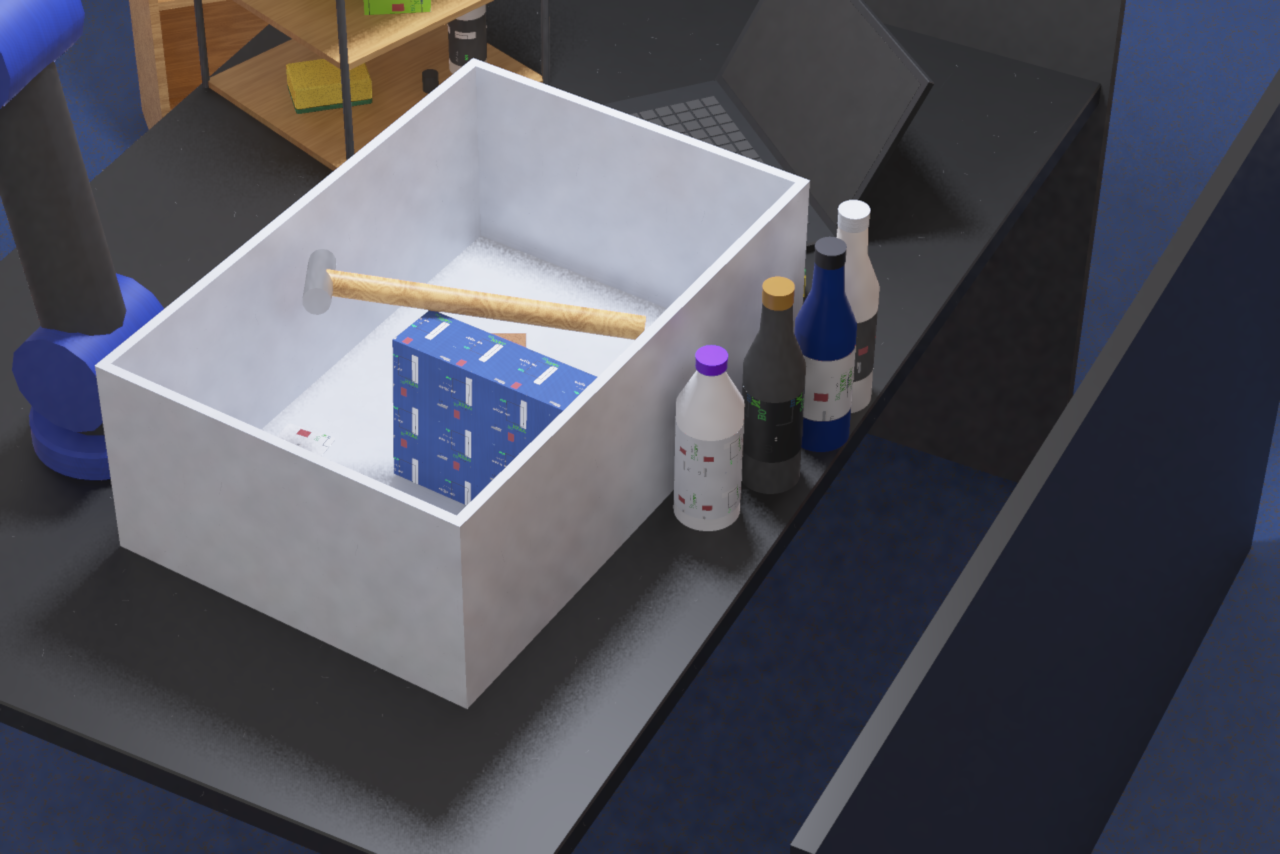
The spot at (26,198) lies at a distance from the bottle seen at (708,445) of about 0.67 meters.
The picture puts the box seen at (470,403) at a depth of 2.77 meters.
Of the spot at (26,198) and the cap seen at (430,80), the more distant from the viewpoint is the cap seen at (430,80).
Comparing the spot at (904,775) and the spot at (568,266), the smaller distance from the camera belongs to the spot at (904,775).
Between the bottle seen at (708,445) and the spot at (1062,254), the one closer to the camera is the bottle seen at (708,445).
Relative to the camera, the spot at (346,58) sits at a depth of 3.15 meters.
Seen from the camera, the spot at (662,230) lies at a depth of 3.03 meters.
